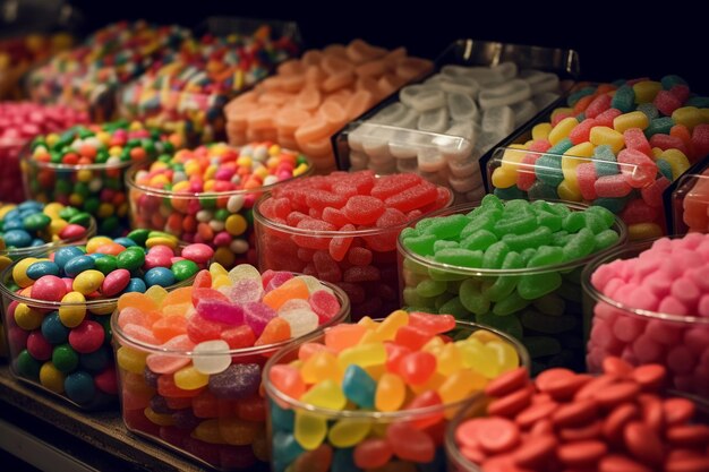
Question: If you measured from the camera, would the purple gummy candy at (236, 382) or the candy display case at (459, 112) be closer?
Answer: purple gummy candy

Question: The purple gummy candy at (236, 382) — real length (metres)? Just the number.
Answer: 0.033

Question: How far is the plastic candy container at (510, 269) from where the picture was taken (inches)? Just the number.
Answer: 37.1

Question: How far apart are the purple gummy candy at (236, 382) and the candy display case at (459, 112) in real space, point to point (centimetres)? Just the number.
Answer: 37.8

